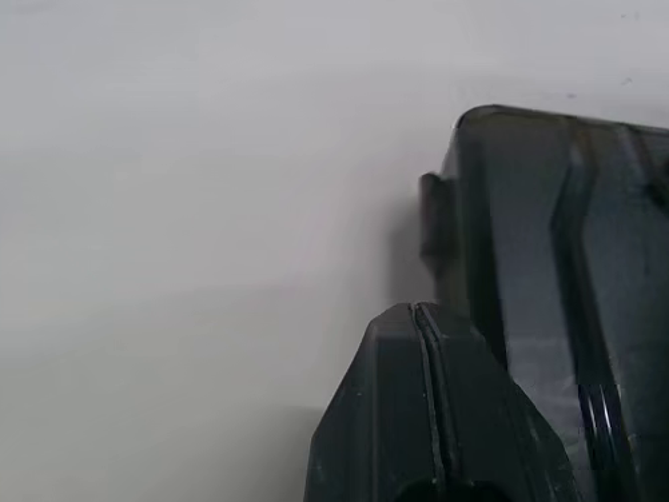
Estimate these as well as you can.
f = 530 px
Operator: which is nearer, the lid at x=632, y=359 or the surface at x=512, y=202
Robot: lid at x=632, y=359
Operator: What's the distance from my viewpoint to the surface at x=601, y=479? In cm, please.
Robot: 8
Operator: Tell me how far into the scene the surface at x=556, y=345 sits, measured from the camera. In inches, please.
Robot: 4
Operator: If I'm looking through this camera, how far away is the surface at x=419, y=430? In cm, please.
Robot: 6
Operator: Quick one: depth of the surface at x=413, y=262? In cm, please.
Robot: 14
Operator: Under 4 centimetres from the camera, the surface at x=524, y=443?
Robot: No
